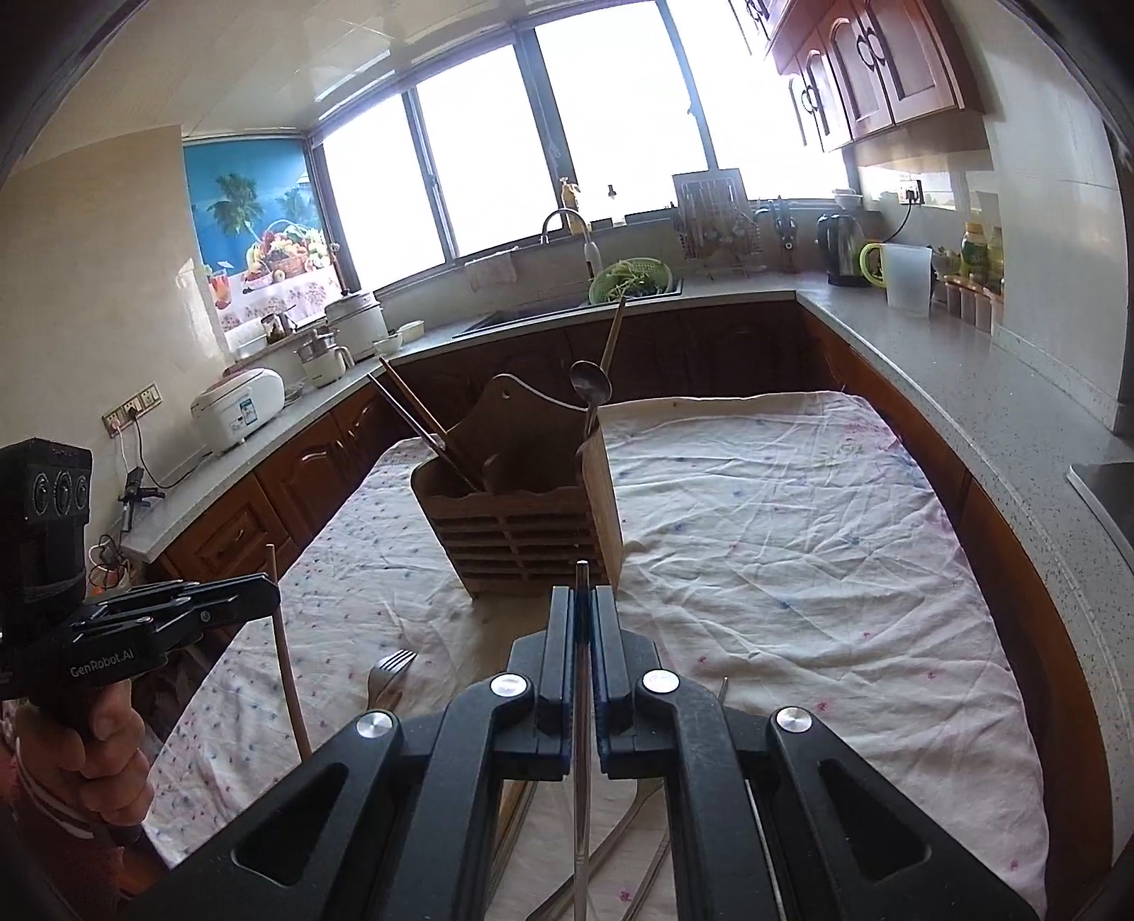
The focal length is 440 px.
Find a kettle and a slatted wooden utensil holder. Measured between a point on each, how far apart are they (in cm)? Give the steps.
Kettle: at (840, 238), depth ≈ 96.6 cm
Slatted wooden utensil holder: at (545, 513), depth ≈ 32.4 cm
Difference across the image ≈ 110.7 cm
Depth difference = 96.6 - 32.4 = 64.2 cm
Straight-line distance = √(difference across the image² + depth difference²) = √(110.7² + 64.2²) = 128.0 cm
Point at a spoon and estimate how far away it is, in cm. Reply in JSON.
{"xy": [588, 378], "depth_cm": 30.5}
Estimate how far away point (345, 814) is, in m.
0.043
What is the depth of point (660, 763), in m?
0.066
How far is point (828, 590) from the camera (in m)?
0.303
